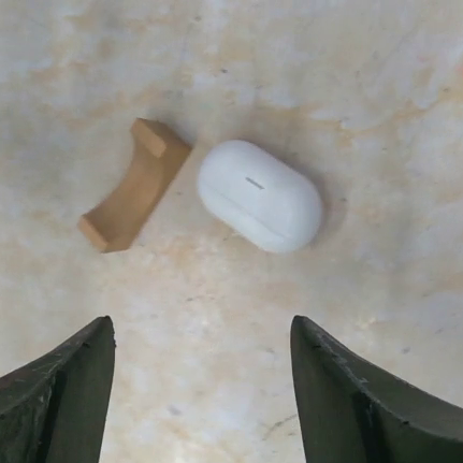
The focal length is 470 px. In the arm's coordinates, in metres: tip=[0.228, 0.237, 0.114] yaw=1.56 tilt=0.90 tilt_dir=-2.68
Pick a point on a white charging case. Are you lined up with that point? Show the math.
White charging case: at (257, 193)
Where the gripper would land if lowered straight down: (304, 285)
Error right in the picture ≈ -0.014 m
Error up in the picture ≈ 0.045 m
Picture right, in the arm's axes = (cos(yaw), sin(yaw)) = (cos(1.56), sin(1.56)) = (0.011, 1.000)
Picture up, in the arm's axes = (-sin(yaw), cos(yaw)) = (-1.000, 0.011)
Move = error right · picture right + error up · picture up = -0.014 · (0.011, 1.000) + 0.045 · (-1.000, 0.011) = (-0.045, -0.014) m
Goal = tip + move = (0.228, 0.237) + (-0.045, -0.014) = (0.183, 0.223) m
Length of the move = √((-0.045)² + (-0.014)²) = 0.047 m
Lined up (within 0.02 m)? 0.047 ≥ 0.02, so no
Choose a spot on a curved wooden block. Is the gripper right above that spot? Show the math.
Curved wooden block: at (112, 225)
Where the gripper would land if lowered straight down: (304, 285)
Error right in the picture ≈ -0.108 m
Error up in the picture ≈ 0.029 m
Picture right, in the arm's axes = (cos(yaw), sin(yaw)) = (cos(1.56), sin(1.56)) = (0.011, 1.000)
Picture up, in the arm's axes = (-sin(yaw), cos(yaw)) = (-1.000, 0.011)
Move = error right · picture right + error up · picture up = -0.108 · (0.011, 1.000) + 0.029 · (-1.000, 0.011) = (-0.030, -0.108) m
Goal = tip + move = (0.228, 0.237) + (-0.030, -0.108) = (0.198, 0.129) m
Length of the move = √((-0.030)² + (-0.108)²) = 0.112 m
Lined up (within 0.02 m)? 0.112 ≥ 0.02, so no
